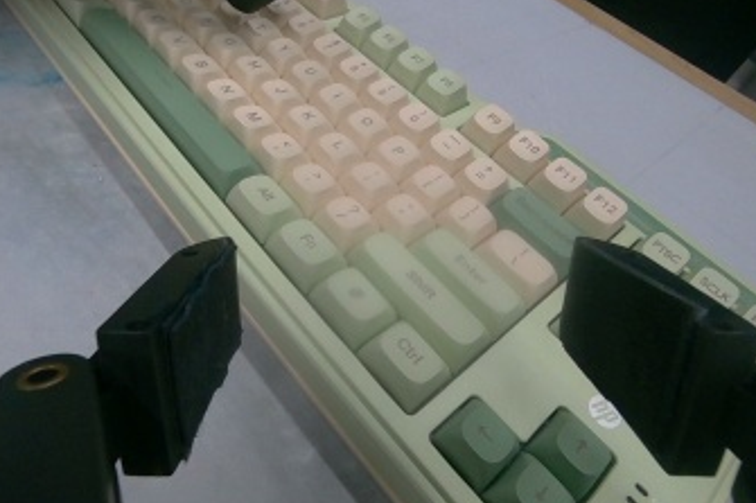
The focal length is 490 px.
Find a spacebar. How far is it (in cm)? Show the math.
Position in the image: (199, 136)
Endpoints: (150, 113), (182, 84)
Apparent span = √((182 − 150)² + (113 − 84)²) = 43 px
Physical span ≈ 1.6 cm
Distance = focal length × physical span / apparent span = 490 × 1.6 / 43 = 18.2 cm
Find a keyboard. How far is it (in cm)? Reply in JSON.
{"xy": [314, 147], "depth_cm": 18.5}
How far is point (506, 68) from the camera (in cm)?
31.8
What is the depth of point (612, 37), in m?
0.388
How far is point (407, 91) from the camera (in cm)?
22.1
